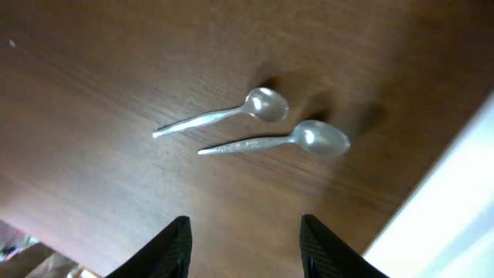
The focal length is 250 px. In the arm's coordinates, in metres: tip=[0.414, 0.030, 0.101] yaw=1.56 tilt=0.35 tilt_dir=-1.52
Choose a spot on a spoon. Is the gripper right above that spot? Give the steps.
Spoon: at (265, 105)
Spot straight below the gripper: (296, 122)
Gap right in the picture ≈ -0.025 m
Gap up in the picture ≈ 0.010 m
Picture right, in the arm's axes = (cos(yaw), sin(yaw)) = (cos(1.56), sin(1.56)) = (0.011, 1.000)
Picture up, in the arm's axes = (-sin(yaw), cos(yaw)) = (-1.000, 0.011)
Move = gap right × picture right + gap up × picture up = -0.025 × (0.011, 1.000) + 0.010 × (-1.000, 0.011) = (-0.010, -0.025) m
New position = tip + move = (0.414, 0.030) + (-0.010, -0.025) = (0.404, 0.005) m
Distance to move = √((-0.010)² + (-0.025)²) = 0.027 m
Lined up (within 0.02 m)? 0.027 ≥ 0.02, so no
